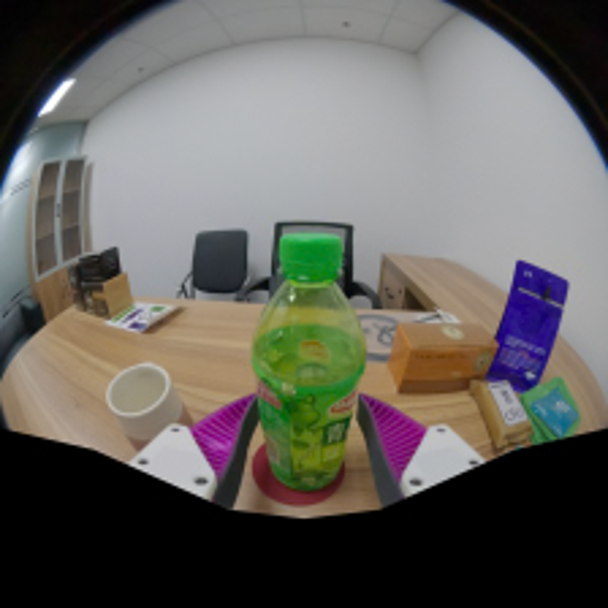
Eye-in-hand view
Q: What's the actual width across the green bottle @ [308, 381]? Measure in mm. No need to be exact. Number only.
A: 52
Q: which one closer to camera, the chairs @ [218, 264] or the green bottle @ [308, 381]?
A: green bottle
